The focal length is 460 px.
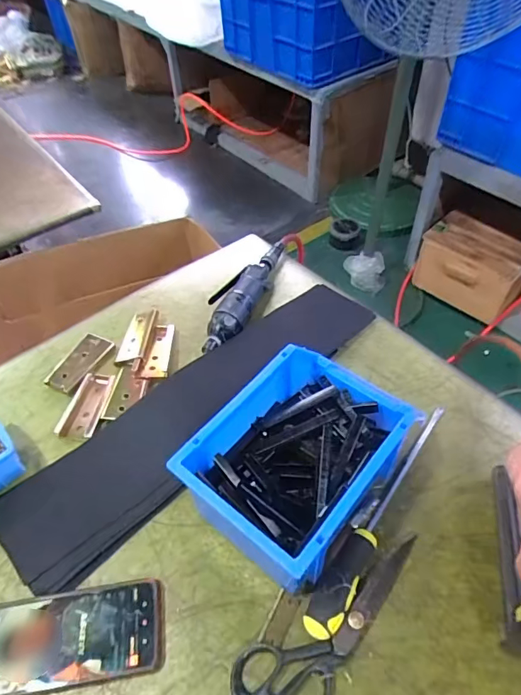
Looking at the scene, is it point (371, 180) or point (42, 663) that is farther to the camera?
point (371, 180)

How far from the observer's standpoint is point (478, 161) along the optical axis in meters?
1.383

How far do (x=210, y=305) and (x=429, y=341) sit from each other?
3.898 ft

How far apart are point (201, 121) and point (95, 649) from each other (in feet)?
7.734

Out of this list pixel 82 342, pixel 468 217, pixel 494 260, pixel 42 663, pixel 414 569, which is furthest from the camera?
pixel 468 217

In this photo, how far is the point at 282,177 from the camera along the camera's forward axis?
212.0 centimetres

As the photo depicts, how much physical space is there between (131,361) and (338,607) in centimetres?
39.0

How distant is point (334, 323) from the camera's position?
0.679 metres

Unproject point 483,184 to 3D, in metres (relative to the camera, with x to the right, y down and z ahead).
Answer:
(0.672, -0.490, 1.396)

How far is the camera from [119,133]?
100.52 inches

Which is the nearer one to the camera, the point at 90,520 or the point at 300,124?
the point at 90,520

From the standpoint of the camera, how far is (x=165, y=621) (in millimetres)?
436

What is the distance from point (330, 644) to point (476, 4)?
1.326m

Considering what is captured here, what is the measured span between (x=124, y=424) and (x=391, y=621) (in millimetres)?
357

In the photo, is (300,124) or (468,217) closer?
(468,217)

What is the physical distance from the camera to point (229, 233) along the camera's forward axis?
6.588 feet

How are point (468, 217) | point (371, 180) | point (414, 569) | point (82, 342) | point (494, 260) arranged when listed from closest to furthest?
point (414, 569), point (82, 342), point (494, 260), point (468, 217), point (371, 180)

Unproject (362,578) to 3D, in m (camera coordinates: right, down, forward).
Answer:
(0.099, 0.225, 0.452)

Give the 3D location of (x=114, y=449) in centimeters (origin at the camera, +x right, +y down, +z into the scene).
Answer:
(-17.4, 12.1, 55.3)

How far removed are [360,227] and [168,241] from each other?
3.026ft

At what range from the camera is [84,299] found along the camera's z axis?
1.390 metres

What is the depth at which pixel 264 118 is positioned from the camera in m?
2.168

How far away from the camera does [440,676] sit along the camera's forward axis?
0.403 meters
